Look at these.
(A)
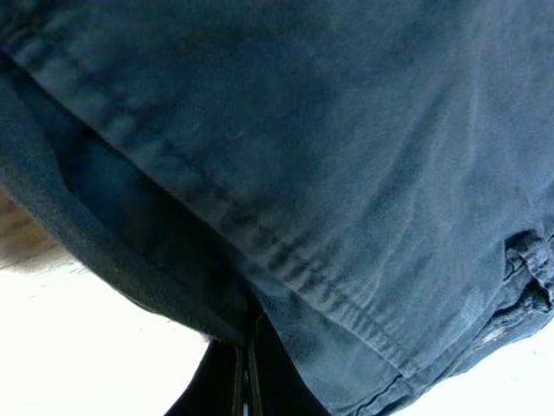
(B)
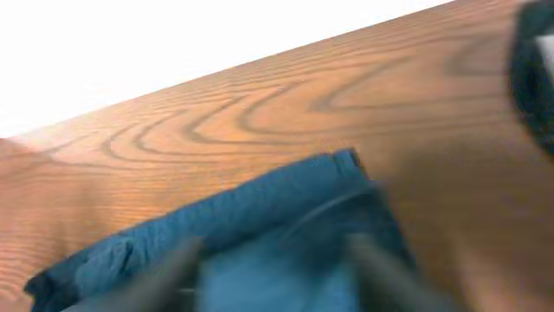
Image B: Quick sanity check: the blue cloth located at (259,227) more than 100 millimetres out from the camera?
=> yep
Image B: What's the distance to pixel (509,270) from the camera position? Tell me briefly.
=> Looks like 183 millimetres.
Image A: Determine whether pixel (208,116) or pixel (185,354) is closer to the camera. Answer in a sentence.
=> That's pixel (208,116).
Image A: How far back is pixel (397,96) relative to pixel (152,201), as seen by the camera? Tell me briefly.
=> Estimated 24 millimetres.
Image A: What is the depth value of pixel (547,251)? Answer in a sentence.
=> Its depth is about 225 millimetres.
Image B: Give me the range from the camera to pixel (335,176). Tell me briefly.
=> Somewhere near 265 millimetres.
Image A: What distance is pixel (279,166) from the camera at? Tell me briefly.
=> Looks like 121 millimetres.
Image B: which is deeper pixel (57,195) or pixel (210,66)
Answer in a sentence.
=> That's pixel (57,195).
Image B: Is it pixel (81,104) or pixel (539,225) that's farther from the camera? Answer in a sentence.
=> I think pixel (81,104).
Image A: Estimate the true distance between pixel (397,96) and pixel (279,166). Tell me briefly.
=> Just about 52 millimetres.
